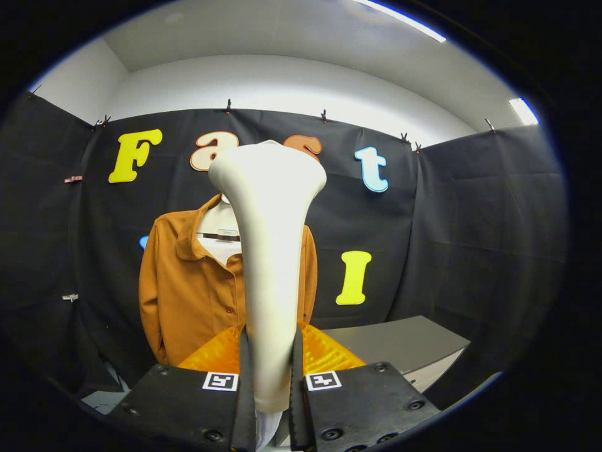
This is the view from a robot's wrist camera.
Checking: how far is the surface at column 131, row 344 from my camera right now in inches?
23.4 inches.
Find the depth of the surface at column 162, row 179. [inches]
29.0 inches.
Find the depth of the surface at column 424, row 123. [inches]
46.7 inches.
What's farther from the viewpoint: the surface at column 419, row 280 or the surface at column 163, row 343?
The surface at column 419, row 280.
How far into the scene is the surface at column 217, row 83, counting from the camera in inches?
33.6 inches.
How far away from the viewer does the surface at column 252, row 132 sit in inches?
34.7 inches.
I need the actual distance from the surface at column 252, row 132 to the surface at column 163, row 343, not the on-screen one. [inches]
40.4 inches.
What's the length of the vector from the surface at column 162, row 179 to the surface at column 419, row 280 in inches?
55.4 inches.
